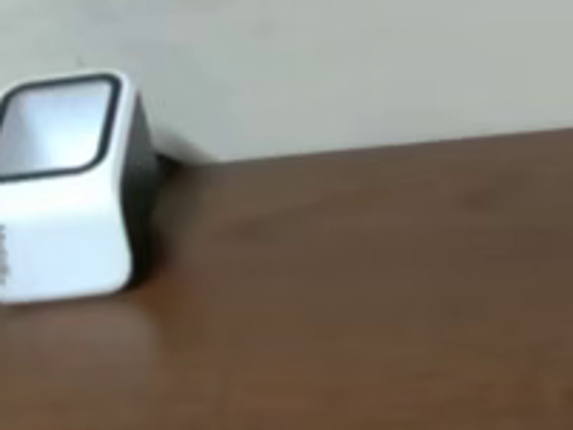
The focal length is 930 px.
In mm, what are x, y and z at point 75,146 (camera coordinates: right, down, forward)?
(-109, -35, 505)

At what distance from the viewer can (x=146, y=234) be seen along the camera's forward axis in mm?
538

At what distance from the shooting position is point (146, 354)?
44.6 centimetres

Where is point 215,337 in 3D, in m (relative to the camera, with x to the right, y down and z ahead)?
(-0.033, 0.059, 0.448)

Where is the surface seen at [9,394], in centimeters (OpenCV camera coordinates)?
(-12.7, 8.4, 43.8)

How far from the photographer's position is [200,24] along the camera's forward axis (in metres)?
0.590

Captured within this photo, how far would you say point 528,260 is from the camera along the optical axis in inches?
17.90

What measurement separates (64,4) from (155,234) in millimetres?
158

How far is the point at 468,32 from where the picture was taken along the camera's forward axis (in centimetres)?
56.5

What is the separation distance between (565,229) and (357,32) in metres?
0.186

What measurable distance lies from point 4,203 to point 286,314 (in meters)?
0.154

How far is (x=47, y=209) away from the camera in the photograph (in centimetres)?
47.8

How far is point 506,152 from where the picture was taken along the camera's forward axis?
1.873ft

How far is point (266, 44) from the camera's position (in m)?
0.589

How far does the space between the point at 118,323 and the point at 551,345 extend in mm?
216

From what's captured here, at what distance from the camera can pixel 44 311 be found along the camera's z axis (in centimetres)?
50.1
